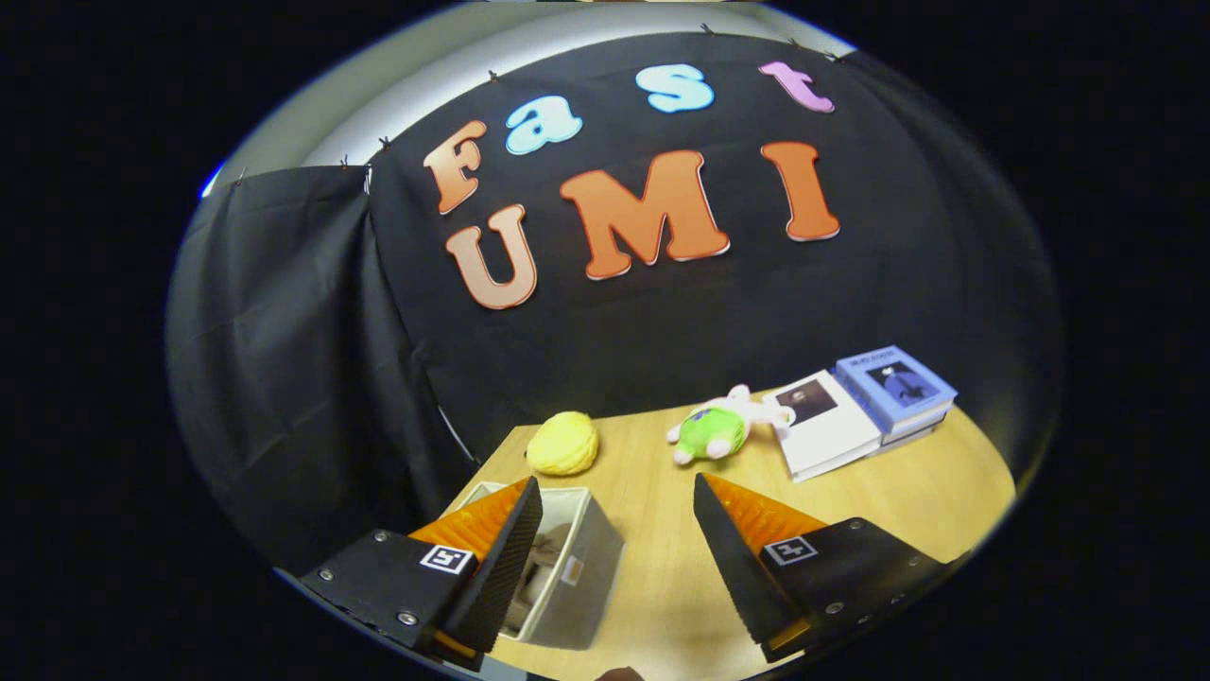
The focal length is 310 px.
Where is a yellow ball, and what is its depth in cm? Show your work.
Location: (562, 442)
Edge pixels: (527, 444), (599, 444)
Span in the image = 599 - 527 = 72 px
Physical span ~ 15.0 cm
Depth = focal length * physical span / span in the image = 310 * 15.0 / 72 = 64.6 cm
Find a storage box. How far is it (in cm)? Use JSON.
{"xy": [578, 576], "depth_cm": 25.7}
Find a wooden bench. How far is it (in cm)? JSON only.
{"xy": [851, 502], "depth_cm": 29.9}
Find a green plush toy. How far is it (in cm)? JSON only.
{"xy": [714, 431], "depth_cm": 47.6}
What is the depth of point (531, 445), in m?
0.605
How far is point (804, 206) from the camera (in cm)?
56.4
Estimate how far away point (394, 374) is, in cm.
86.7
